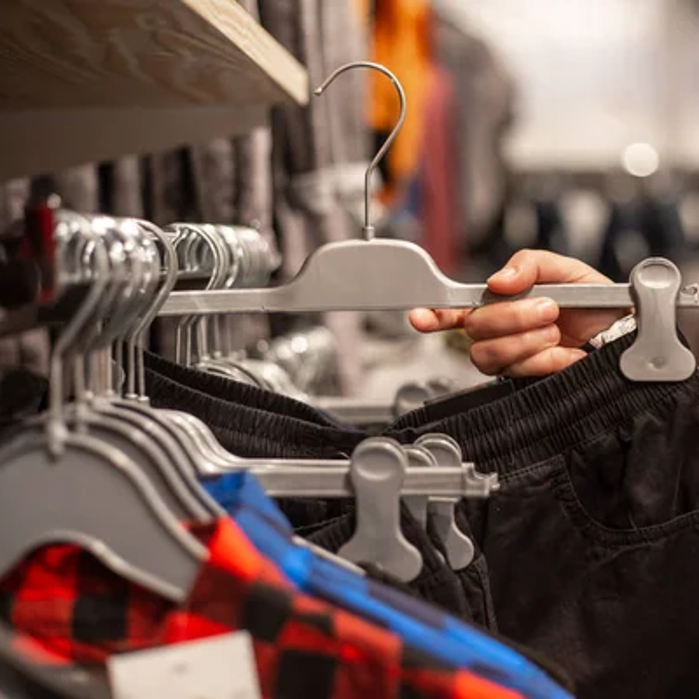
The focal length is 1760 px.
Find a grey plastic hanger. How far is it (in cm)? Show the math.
Pixel: (423, 282)
Edges: (177, 292), (696, 303)
Size in the image = √((696 - 177)² + (303 - 292)²) = 519 px
Actual size ≈ 30.0 cm
Depth = focal length × actual size / size in the image = 1760 × 30.0 / 519 = 101.7 cm
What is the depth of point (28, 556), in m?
0.837
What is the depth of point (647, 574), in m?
1.000
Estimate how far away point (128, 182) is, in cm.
150.5
